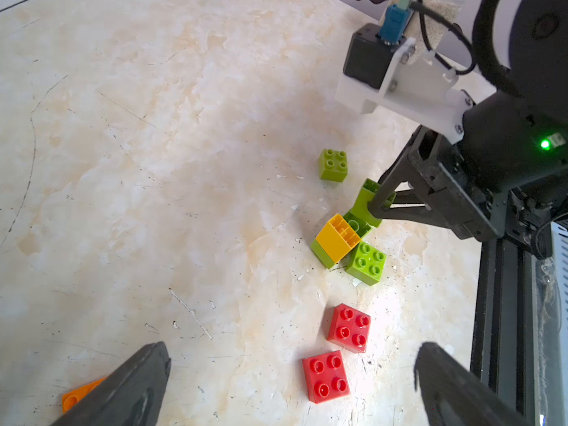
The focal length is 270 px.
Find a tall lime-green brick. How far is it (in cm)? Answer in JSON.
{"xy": [333, 159], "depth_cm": 33.9}
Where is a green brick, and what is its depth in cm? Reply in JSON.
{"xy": [368, 261], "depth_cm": 28.3}
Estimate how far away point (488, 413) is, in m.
0.07
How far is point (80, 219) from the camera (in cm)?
26.3
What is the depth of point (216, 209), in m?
0.30
